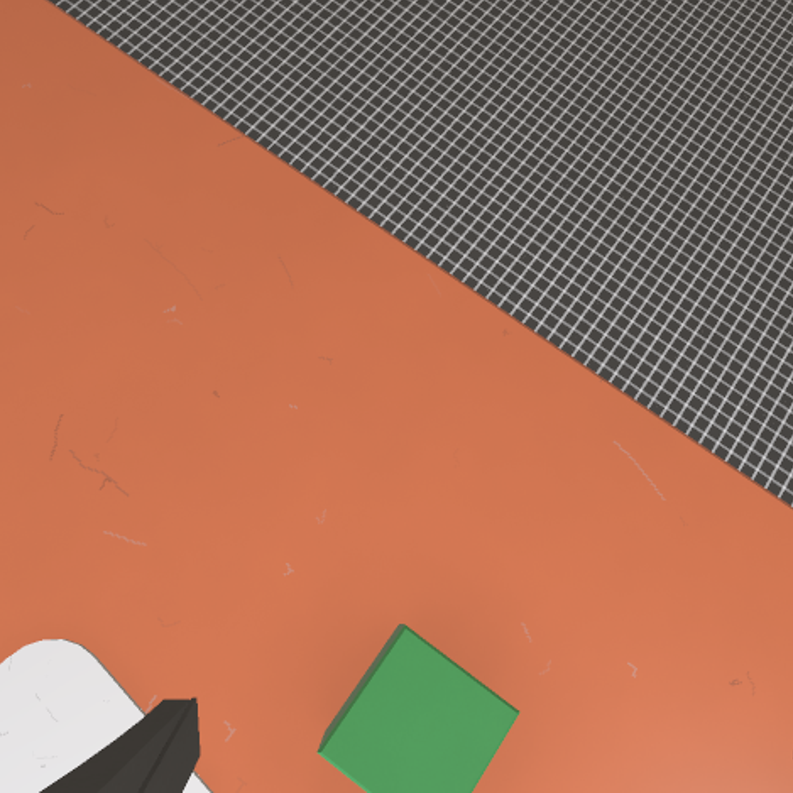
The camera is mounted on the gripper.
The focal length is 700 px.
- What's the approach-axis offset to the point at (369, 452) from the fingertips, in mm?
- 133 mm
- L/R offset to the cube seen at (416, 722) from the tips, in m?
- left: 0.016 m
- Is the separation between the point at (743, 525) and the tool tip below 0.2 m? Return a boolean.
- true
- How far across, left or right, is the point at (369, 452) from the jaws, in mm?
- left: 35 mm
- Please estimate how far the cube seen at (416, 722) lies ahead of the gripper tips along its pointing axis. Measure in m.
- 0.061 m
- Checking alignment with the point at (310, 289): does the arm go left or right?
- left
